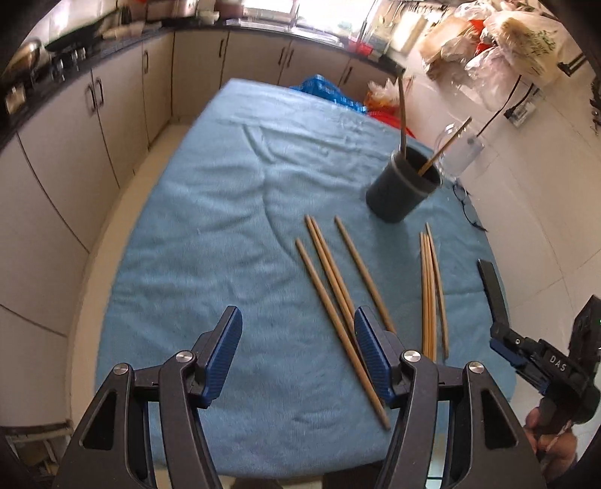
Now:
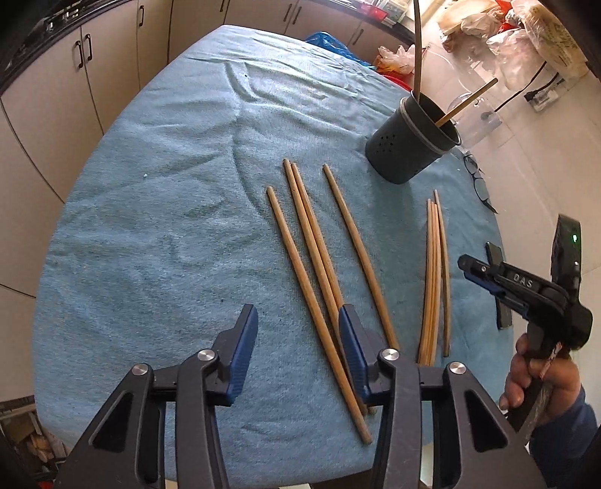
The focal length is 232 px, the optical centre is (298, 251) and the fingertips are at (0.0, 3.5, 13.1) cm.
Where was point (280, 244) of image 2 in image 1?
[309, 281]
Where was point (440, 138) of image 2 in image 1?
[424, 184]
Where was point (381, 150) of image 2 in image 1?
[378, 198]
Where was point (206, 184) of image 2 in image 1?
[248, 239]
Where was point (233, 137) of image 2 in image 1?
[263, 198]
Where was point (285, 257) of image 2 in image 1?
[314, 290]
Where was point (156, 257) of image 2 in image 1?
[218, 295]
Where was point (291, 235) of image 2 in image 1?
[316, 273]
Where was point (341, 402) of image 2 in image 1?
[364, 395]
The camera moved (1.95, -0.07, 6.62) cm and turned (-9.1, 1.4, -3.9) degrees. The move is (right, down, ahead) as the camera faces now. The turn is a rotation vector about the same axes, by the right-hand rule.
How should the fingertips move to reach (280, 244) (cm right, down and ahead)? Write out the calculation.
Match in image 1: (309, 281)
Lens distortion: small
With the camera's turn undone = (309, 281) rotated by (9.1, -1.4, 3.9) degrees = (302, 244)
Disparity in x = 302 - 280 = 22 px
Pixels from centre = 302 - 298 = 4 px
Depth = (focal length * move right - pixels from centre * move ahead) / disparity = (232 * 1.95 - 4 * 6.62) / 22 = (452.4 - 26.48) / 22 = 425.92 / 22 = 19.4 cm
Right of the camera = (x - centre x) * depth / focal length = (280 - 298) * 19.4 / 232 = -1.5 cm
Down from the camera = (y - centre y) * depth / focal length = (244 - 251) * 19.4 / 232 = -0.6 cm
From the fingertips = (right, down, depth) - fingertips = (-1.5, -0.6, 19.4) - (0.0, 3.5, 13.1) = (-1.5, -4.1, 6.3) cm
Between the fingers? no
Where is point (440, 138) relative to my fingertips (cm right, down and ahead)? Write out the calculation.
Match in image 1: (424, 184)
Lens distortion: too large to triangulate
Depth by eye: about 18.2 cm
Right of the camera: about 14.4 cm
Down from the camera: about -11.4 cm
From the fingertips = (right, down, depth) - fingertips = (14.4, -11.4, 18.2) - (0.0, 3.5, 13.1) = (14.4, -14.9, 5.1) cm
Between the fingers? no
